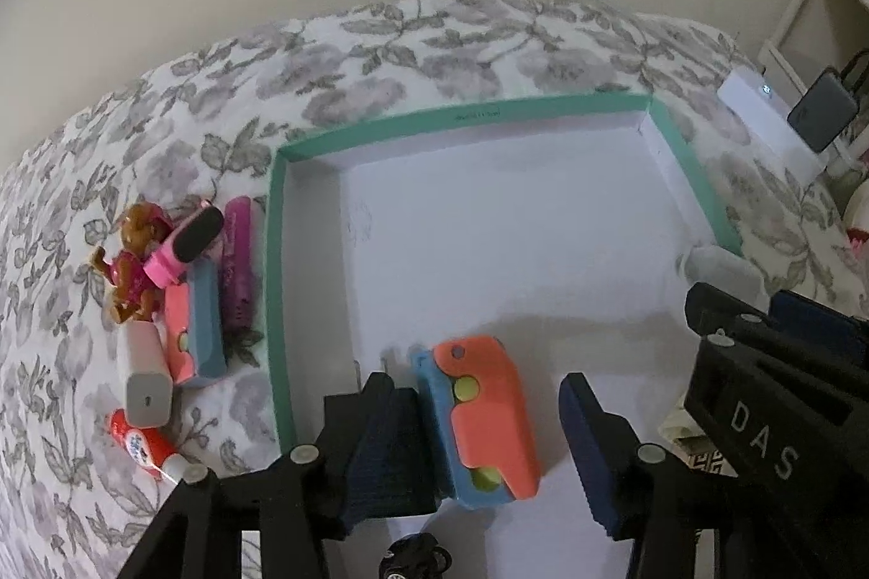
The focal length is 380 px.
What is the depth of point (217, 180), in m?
0.21
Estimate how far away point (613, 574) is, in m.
0.13
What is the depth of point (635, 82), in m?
0.25
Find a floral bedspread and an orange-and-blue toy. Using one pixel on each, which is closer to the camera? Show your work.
Floral bedspread: at (197, 128), depth ≈ 22.9 cm
Orange-and-blue toy: at (470, 388), depth ≈ 14.8 cm
Compare the depths: 14.8 < 22.9
Closer to the camera: orange-and-blue toy
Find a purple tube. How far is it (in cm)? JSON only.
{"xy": [235, 254], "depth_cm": 18.0}
